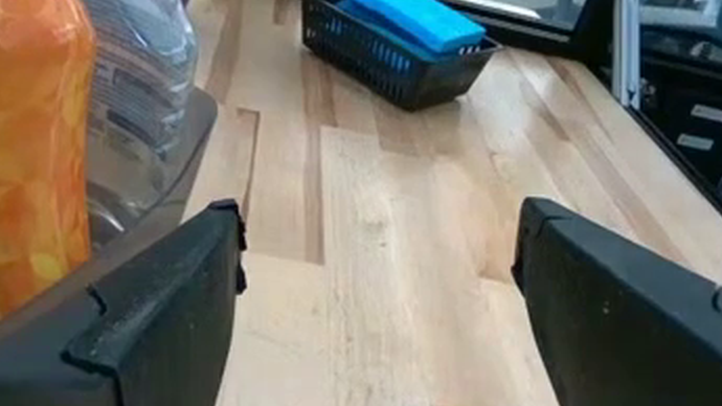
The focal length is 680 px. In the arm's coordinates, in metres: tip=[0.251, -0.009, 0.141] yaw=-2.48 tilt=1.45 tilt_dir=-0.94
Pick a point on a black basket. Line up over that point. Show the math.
Black basket: at (377, 74)
Spot straight below the gripper: below the image
Error right in the image ≈ 0.067 m
Error up in the image ≈ 0.418 m
Image right, in the arm's axes = (cos(yaw), sin(yaw)) = (cos(-2.48), sin(-2.48)) = (-0.789, -0.614)
Image up, in the arm's axes = (-sin(yaw), cos(yaw)) = (0.614, -0.789)
Move = error right × image right + error up × image up = 0.067 × (-0.789, -0.614) + 0.418 × (0.614, -0.789) = (0.204, -0.371) m
Target = tip + move = (0.251, -0.009) + (0.204, -0.371) = (0.455, -0.380) m
Distance to move = √(0.204² + (-0.371)²) = 0.423 m
Lined up before the move (within 0.02 m)? 0.423 ≥ 0.02, so no
